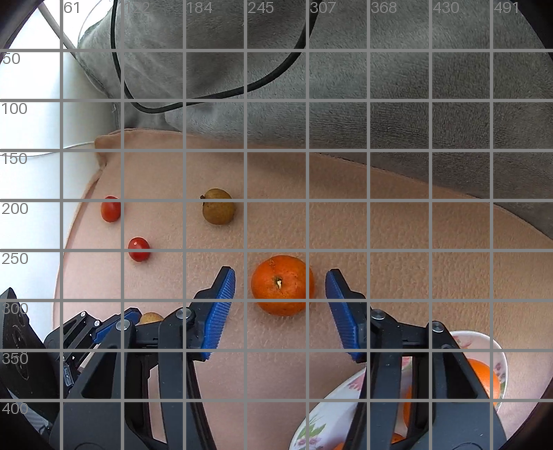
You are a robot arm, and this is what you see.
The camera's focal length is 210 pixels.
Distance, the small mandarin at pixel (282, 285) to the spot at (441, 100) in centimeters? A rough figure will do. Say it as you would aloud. thirteen centimetres
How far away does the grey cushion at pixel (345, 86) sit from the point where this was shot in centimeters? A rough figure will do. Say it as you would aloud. nine centimetres
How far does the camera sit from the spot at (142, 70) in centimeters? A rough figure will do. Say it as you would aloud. fourteen centimetres
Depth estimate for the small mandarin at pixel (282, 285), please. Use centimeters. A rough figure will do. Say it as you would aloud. twelve centimetres
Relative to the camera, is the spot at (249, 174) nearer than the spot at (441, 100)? no
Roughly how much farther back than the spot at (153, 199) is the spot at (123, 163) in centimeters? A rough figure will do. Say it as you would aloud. four centimetres
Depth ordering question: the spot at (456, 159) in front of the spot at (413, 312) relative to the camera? yes
